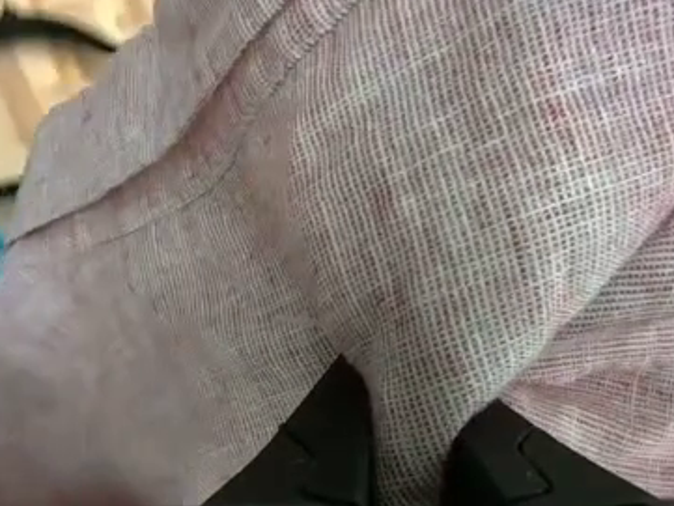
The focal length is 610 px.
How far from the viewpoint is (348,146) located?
3.60 inches

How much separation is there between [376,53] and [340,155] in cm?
1.6

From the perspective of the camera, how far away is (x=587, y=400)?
0.353 feet

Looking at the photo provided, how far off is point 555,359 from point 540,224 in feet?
0.103

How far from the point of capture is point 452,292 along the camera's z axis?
83 millimetres

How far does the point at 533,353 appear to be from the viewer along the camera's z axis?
85 millimetres

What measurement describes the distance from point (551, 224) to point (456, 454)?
0.108ft

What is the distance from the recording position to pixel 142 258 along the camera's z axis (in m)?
0.132

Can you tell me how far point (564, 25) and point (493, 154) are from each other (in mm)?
19

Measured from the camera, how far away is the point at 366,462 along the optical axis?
69mm

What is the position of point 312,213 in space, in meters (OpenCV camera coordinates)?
(-0.004, -0.006, 0.095)

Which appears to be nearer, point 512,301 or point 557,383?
point 512,301

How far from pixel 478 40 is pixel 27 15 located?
506 millimetres

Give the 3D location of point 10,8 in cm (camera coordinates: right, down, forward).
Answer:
(-25.6, -19.1, 48.7)

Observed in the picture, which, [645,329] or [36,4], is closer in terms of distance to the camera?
[645,329]

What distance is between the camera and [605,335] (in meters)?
0.102

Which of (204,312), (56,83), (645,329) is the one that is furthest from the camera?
(56,83)

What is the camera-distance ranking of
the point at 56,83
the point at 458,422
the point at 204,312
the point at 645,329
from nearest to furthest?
the point at 458,422 → the point at 645,329 → the point at 204,312 → the point at 56,83

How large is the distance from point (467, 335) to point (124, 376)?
89mm

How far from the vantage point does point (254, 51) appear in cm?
10.5

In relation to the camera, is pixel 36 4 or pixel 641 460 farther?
pixel 36 4

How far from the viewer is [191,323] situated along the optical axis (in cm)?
12.6

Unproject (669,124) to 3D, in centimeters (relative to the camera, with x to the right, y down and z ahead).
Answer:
(4.7, -1.8, 8.6)
